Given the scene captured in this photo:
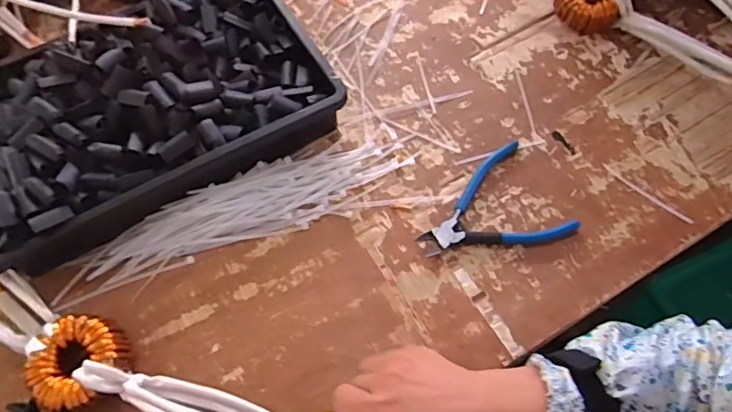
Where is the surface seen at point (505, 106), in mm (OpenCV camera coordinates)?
(153, -109, 561)

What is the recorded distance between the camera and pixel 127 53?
1.667 ft

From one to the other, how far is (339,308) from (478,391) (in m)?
0.156

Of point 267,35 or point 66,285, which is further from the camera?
point 267,35

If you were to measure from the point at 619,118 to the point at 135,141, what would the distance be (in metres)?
0.491

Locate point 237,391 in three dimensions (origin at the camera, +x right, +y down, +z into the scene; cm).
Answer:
(-11.0, 15.9, 43.7)

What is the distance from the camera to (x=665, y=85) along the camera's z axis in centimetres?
54.9

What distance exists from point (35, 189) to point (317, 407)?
311mm

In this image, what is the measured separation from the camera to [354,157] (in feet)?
1.767

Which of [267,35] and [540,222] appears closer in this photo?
[540,222]

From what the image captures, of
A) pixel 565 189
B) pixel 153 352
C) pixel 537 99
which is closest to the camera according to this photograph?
pixel 153 352

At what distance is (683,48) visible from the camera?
54.2 centimetres

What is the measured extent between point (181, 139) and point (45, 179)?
0.120m

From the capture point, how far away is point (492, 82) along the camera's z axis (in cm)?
58.0

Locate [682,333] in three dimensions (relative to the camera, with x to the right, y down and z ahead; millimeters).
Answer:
(237, 96, 376)

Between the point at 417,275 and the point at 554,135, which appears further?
the point at 554,135

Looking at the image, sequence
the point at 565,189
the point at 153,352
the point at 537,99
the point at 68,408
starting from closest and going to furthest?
the point at 68,408 < the point at 153,352 < the point at 565,189 < the point at 537,99

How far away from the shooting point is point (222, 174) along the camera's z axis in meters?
0.514

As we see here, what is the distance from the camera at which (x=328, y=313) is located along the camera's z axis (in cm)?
46.5

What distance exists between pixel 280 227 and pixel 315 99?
133mm

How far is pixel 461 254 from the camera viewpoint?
48.3 cm

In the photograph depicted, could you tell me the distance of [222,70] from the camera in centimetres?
55.0

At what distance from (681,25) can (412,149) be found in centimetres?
35.5
